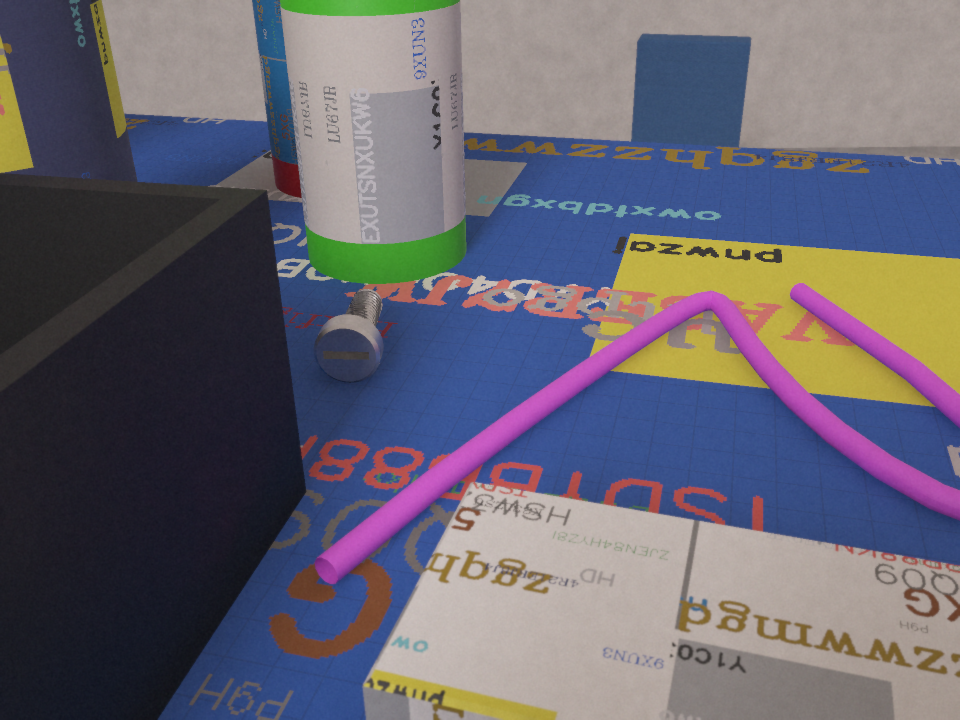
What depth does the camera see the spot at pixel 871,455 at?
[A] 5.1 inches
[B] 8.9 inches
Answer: B
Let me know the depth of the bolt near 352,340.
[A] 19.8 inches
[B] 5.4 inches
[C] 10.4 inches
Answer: C
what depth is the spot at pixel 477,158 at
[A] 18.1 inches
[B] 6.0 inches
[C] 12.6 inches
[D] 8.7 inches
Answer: A
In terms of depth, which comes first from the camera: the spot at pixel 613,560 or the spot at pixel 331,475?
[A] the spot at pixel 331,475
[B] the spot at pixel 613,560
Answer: B
